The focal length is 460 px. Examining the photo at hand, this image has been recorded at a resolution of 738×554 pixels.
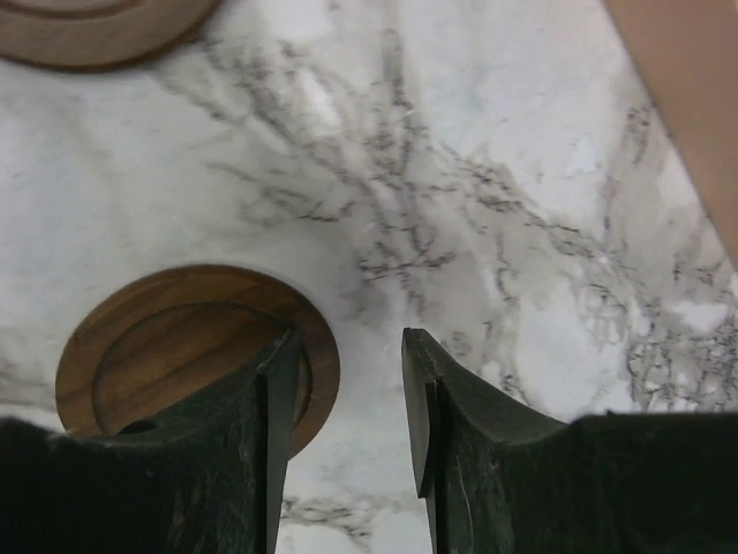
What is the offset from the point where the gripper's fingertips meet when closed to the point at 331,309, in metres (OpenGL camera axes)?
(-0.007, 0.007, -0.011)

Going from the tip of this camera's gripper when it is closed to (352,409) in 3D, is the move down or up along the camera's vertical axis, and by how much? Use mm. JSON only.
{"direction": "down", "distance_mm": 34}

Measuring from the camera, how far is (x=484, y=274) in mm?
174

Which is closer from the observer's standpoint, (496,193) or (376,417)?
(496,193)

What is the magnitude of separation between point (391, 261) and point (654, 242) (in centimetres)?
12.2

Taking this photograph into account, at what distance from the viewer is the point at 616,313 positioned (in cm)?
20.7

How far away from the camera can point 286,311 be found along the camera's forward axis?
152 mm

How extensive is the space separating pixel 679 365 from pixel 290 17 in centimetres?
24.8

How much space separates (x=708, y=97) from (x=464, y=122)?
0.079 m

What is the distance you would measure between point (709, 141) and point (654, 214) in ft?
0.118

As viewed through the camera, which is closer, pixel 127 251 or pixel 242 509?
pixel 242 509

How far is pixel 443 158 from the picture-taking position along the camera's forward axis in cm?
15.0

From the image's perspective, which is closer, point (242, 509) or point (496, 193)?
point (242, 509)

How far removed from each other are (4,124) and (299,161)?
0.073m

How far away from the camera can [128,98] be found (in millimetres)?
116

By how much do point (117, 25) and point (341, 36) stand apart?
5.6cm

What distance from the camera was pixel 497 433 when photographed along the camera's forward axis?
0.210ft

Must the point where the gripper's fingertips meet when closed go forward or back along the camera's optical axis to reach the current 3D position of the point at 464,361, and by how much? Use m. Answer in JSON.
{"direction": "forward", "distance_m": 0.041}

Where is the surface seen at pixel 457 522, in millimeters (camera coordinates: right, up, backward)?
(13, -36, -68)

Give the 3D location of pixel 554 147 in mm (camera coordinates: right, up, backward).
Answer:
(65, 47, -161)

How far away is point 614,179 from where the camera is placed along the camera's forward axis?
0.574ft

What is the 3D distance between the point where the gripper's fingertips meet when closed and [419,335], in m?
0.027

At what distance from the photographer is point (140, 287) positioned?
0.136 m

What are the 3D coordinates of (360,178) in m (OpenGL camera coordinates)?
(-0.003, 0.032, -0.144)

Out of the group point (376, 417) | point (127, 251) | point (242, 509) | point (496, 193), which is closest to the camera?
point (242, 509)

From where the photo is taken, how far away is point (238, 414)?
7.9 cm

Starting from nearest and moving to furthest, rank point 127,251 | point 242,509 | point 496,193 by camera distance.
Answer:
point 242,509
point 127,251
point 496,193
